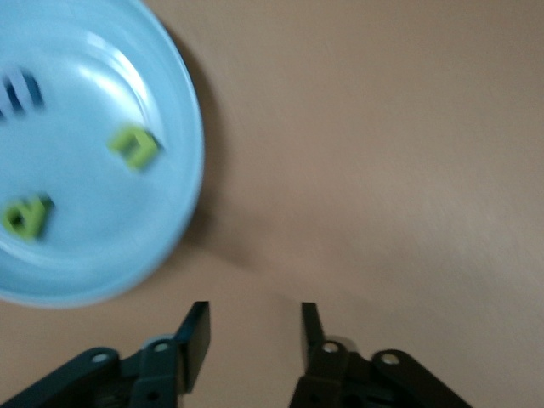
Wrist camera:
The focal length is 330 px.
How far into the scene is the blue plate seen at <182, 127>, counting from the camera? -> ~19.3 cm.
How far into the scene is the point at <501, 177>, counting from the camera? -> ~20.3 cm.
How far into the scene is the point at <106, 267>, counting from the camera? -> ~20.9 cm.
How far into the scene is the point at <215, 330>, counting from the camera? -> ~22.7 cm.
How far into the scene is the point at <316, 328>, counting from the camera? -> ~13.4 cm.
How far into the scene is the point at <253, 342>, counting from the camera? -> ~22.8 cm.
